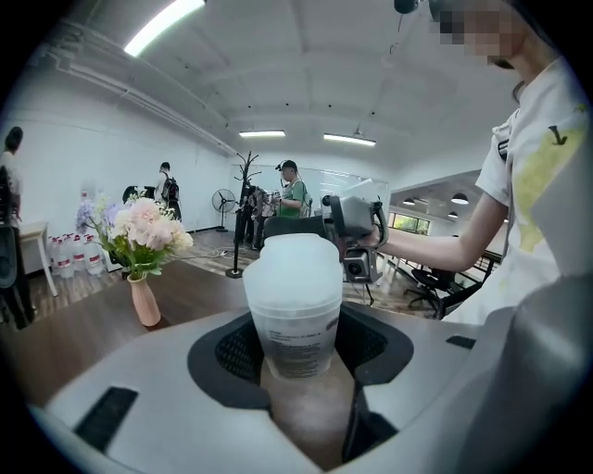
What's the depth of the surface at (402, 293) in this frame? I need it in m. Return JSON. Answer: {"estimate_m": 1.82}
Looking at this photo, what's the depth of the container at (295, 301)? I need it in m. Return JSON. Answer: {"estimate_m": 0.06}
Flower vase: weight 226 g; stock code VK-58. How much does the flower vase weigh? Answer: 226 g
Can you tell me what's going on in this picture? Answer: A wide-angle view from a gripper shows its jaws around a whitish tub near a vase of flowers on a table, with a person beside it and other people farther back in a large white room.
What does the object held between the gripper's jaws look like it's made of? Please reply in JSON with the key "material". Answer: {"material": "plastic"}
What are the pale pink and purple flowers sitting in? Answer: A small pink vase
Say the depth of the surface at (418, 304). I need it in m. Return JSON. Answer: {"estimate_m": 1.54}
